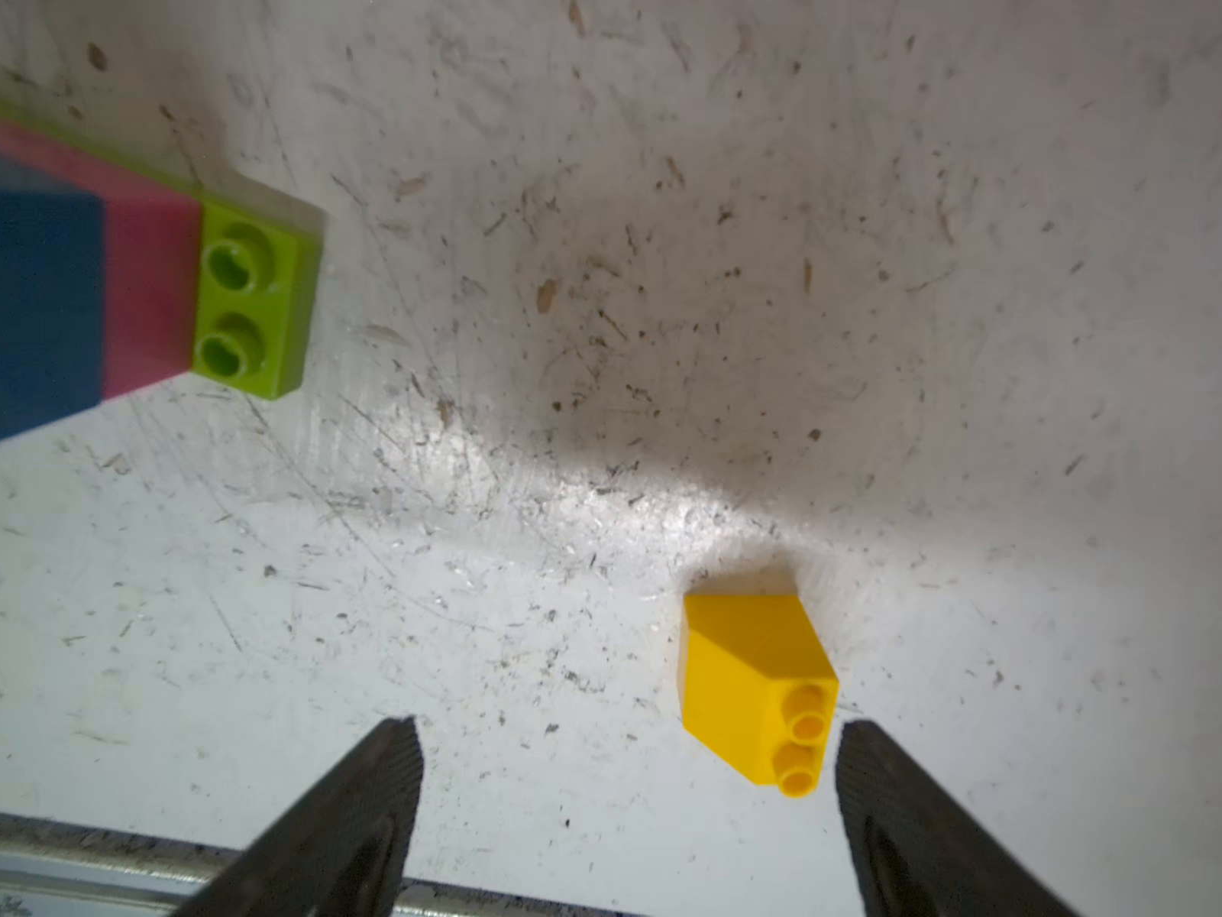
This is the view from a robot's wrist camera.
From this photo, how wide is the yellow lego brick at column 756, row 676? 3.9 cm
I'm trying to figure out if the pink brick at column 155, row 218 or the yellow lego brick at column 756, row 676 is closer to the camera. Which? the pink brick
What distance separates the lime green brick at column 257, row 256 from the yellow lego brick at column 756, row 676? 12.6 cm
